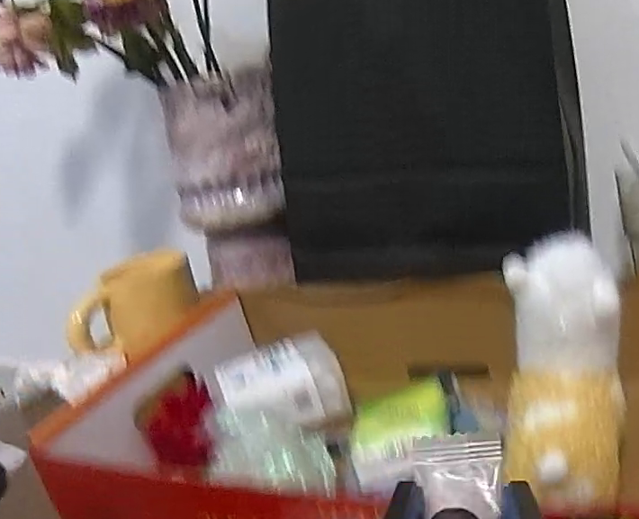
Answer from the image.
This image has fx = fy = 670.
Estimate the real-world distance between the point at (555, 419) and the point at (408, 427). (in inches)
It's about 2.9 inches.
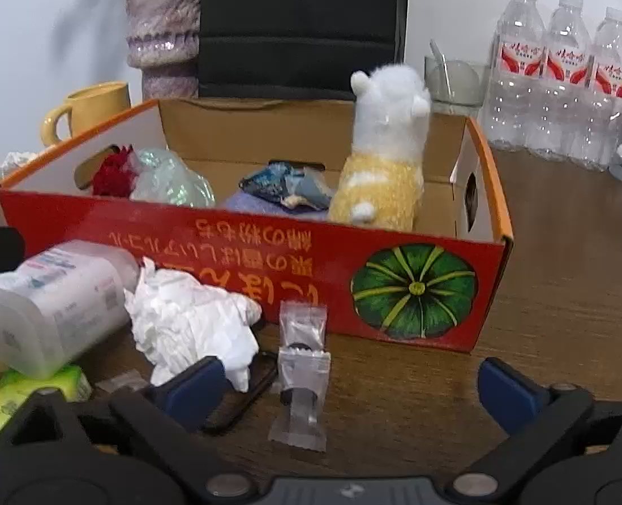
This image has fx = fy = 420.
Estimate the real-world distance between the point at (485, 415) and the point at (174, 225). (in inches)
It's about 7.1 inches.
